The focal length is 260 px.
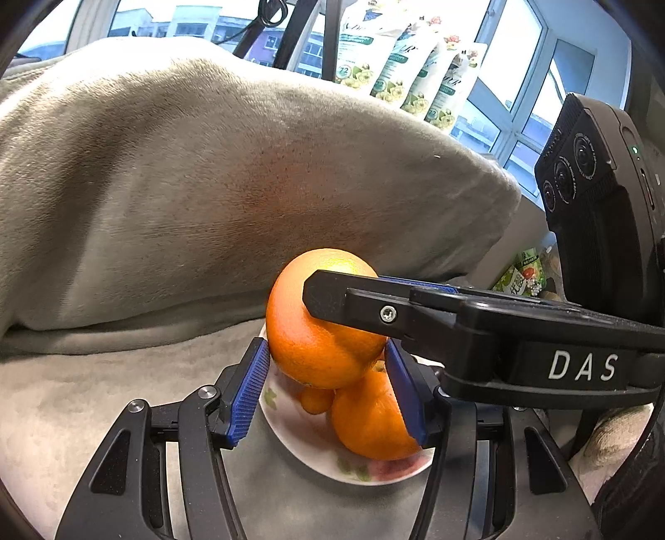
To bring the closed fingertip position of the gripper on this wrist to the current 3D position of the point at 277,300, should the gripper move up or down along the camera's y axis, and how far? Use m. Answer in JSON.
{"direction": "up", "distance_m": 0.024}

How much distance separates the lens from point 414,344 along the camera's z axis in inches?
2.50

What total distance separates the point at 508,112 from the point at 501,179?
5.477 ft

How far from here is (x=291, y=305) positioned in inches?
4.26

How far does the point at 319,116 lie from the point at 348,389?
0.155 meters

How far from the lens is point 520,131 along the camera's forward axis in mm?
1217

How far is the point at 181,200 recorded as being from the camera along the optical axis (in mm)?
108

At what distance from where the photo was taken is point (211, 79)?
0.272ft

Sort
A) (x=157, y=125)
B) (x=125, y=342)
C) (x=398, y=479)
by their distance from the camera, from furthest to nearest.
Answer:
1. (x=125, y=342)
2. (x=398, y=479)
3. (x=157, y=125)

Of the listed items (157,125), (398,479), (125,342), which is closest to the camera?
(157,125)

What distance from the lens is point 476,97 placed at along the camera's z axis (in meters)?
1.003

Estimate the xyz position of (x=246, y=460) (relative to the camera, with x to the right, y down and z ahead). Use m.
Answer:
(-0.053, 0.122, 0.130)

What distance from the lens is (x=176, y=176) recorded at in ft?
0.330

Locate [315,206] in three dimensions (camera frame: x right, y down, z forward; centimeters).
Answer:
(-0.7, -4.3, 15.4)

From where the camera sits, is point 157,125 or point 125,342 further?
point 125,342

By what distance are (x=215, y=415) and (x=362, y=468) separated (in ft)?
0.384

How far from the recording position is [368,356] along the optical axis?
0.346 ft

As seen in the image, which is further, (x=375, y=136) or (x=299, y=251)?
(x=299, y=251)

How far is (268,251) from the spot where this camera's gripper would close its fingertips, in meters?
0.071

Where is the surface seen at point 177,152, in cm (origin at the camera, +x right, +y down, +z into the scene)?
(-7.1, -5.8, 9.5)

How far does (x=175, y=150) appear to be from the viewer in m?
0.094

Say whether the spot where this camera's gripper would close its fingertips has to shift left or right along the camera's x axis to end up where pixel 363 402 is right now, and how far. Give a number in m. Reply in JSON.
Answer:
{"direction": "right", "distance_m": 0.020}

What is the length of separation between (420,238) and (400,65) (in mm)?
271

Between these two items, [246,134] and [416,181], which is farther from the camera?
[416,181]

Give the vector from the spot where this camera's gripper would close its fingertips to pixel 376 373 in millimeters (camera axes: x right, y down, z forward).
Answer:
(29, 22, 8)

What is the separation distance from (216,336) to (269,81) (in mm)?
185
